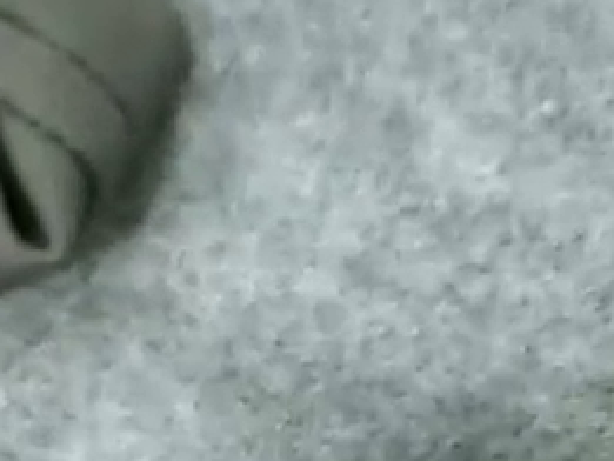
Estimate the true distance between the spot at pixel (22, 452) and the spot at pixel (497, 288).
5.5 centimetres
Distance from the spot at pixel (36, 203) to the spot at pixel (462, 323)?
4.4 centimetres
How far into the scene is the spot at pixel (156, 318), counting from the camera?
11.6 centimetres
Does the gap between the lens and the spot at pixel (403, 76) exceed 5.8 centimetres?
yes
